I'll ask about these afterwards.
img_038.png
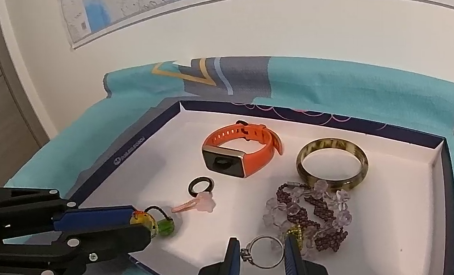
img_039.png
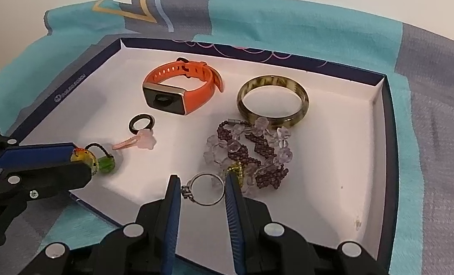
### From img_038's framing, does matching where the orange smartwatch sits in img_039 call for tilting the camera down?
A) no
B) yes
B)

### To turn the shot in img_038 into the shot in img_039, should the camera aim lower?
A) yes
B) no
A)

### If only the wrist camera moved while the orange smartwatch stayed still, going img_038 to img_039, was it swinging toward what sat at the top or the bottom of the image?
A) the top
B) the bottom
B)

